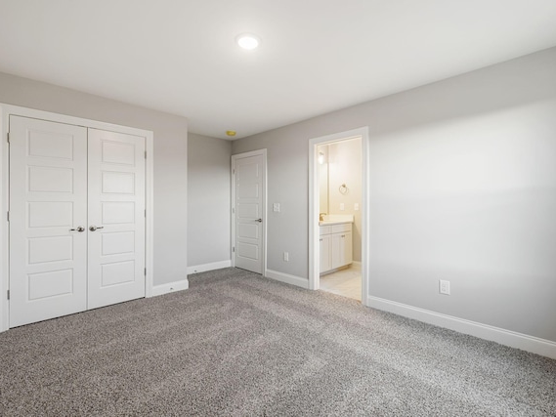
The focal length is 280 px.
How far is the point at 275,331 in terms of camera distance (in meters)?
2.65

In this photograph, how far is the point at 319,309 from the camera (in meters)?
3.24

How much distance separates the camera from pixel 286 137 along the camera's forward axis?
14.3ft

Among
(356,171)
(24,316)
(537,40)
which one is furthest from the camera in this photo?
(356,171)

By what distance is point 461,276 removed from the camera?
265 cm

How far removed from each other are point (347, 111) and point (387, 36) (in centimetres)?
149

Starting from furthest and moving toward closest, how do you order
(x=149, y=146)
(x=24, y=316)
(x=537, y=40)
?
(x=149, y=146), (x=24, y=316), (x=537, y=40)

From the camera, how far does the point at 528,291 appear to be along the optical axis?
2.30 m

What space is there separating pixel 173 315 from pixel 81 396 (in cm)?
128

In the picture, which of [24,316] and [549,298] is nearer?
[549,298]

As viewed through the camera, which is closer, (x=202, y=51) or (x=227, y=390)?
(x=227, y=390)

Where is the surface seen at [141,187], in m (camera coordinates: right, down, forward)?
(-1.78, -0.27, 3.58)

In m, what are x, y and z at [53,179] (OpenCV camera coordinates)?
(-2.40, -0.31, 2.94)

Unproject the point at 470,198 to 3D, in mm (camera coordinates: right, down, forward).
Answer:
(1808, -92, 2578)

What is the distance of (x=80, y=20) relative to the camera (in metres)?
1.92

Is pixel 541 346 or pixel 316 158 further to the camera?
pixel 316 158

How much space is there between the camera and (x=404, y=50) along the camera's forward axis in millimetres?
2250

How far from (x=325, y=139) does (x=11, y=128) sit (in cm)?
346

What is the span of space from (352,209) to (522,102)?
130 inches

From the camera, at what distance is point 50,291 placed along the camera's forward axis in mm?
2940

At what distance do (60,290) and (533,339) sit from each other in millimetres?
4546

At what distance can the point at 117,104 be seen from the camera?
339 cm

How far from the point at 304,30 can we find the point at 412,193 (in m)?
1.95
